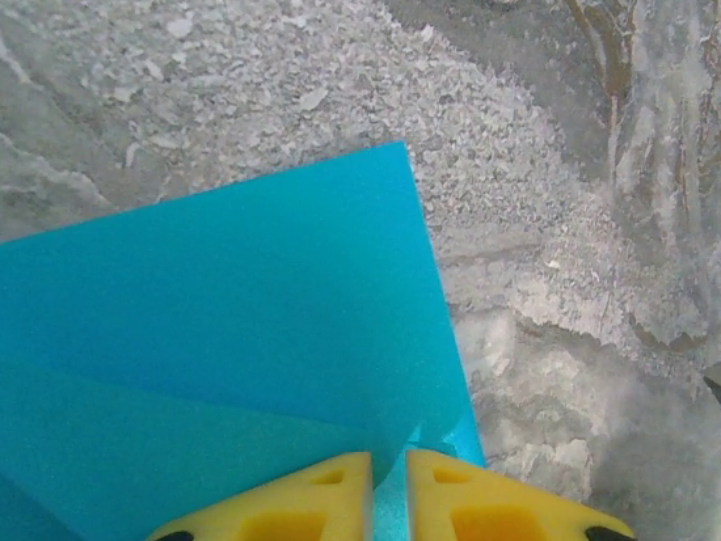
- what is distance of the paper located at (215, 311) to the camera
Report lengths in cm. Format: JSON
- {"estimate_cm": 8}
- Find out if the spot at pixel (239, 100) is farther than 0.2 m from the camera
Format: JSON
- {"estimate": false}
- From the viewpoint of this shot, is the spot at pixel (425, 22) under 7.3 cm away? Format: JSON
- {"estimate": false}
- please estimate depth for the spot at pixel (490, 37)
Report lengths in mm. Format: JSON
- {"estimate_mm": 110}
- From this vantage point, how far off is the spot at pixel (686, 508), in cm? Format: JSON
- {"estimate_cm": 15}
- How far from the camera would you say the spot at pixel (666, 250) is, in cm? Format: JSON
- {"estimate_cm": 14}
